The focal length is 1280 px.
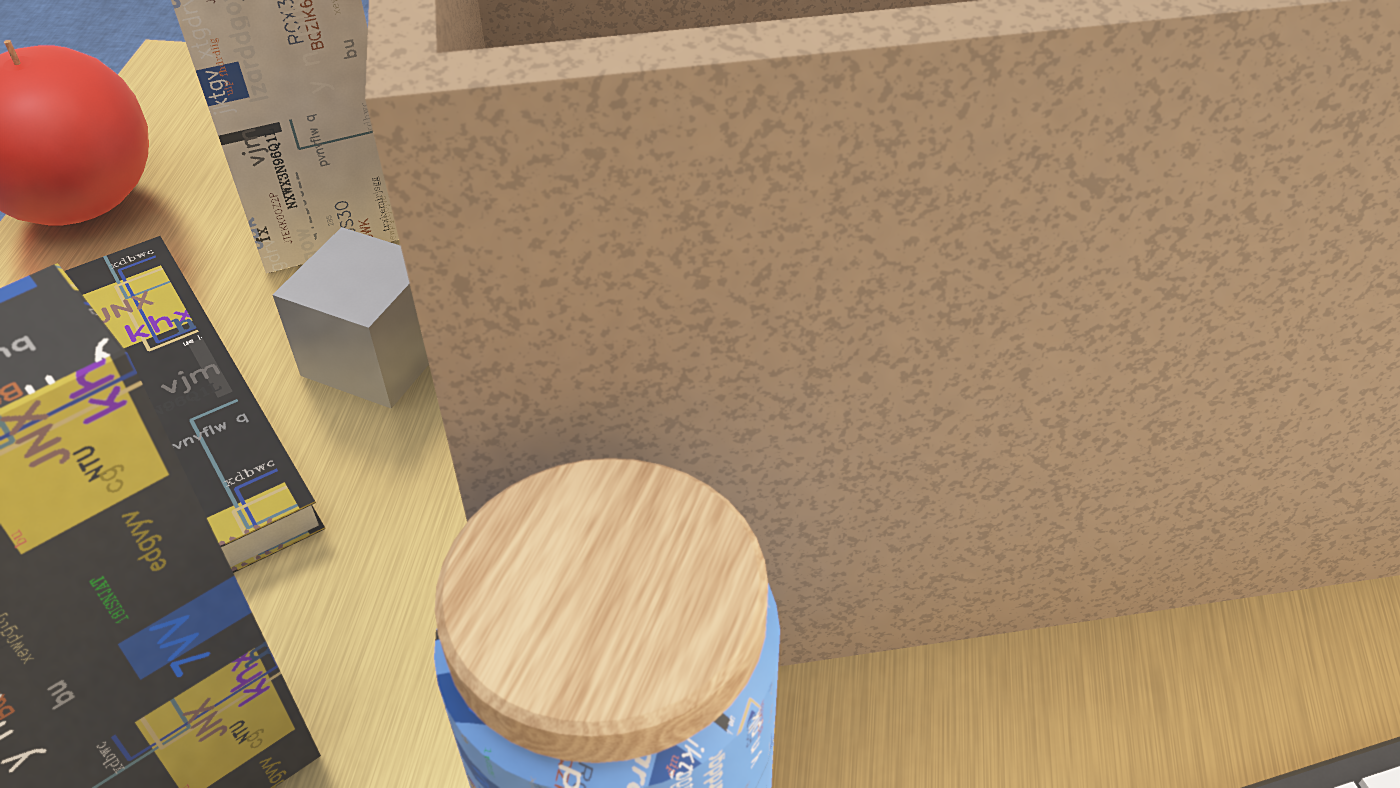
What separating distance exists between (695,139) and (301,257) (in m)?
0.329

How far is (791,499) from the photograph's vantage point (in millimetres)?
342

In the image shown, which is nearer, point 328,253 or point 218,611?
point 218,611

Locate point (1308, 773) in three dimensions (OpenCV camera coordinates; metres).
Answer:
(0.172, 0.107, 0.361)

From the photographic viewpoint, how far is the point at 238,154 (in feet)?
1.618

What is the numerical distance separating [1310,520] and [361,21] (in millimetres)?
370

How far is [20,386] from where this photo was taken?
9.93 inches

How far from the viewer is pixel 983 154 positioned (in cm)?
26.7

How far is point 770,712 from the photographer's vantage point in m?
0.287

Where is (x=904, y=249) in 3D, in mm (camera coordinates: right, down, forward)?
(45, -32, 283)

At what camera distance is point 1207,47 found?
25.7cm

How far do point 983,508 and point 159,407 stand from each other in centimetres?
29.6

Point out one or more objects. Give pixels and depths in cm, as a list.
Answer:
- block [354, 318]: 45.5 cm

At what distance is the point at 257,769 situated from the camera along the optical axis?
1.202 ft

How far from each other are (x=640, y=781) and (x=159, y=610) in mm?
128

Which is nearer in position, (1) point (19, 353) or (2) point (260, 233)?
(1) point (19, 353)

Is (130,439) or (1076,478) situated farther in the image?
(1076,478)

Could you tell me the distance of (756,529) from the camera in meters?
0.349
